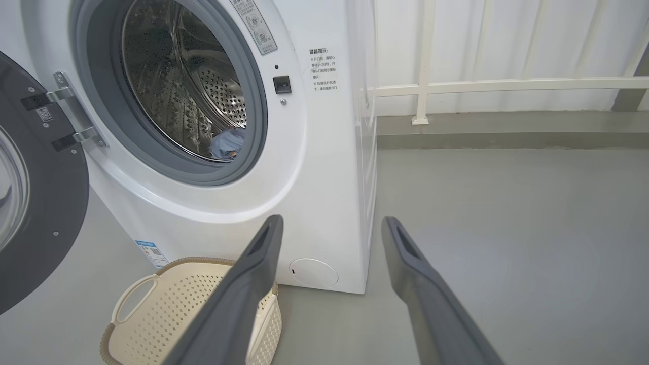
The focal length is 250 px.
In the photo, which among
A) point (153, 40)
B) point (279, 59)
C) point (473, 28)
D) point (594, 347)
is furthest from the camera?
point (473, 28)

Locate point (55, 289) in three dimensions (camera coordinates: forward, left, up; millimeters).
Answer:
(682, 780, -316)

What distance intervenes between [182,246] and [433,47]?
42.53 inches

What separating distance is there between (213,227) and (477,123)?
1070 mm

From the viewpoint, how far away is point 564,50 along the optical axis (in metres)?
0.88

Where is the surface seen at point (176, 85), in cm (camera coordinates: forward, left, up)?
(64.1, 38.0, 24.9)

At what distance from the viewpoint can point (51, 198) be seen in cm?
39.4

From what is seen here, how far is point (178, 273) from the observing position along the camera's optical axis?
1.727ft

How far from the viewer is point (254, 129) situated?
1.226ft

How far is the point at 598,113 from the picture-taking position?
1.00 m

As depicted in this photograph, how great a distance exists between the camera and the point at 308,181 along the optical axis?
1.260 ft

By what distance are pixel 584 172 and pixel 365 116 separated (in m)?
0.89

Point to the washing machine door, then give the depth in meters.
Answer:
[45,202], 0.388 meters

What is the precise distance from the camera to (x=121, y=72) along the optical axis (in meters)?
0.43

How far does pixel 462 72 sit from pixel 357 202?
2.999 ft

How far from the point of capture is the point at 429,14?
865mm

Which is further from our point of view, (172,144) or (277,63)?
(172,144)

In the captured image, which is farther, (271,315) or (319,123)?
(271,315)
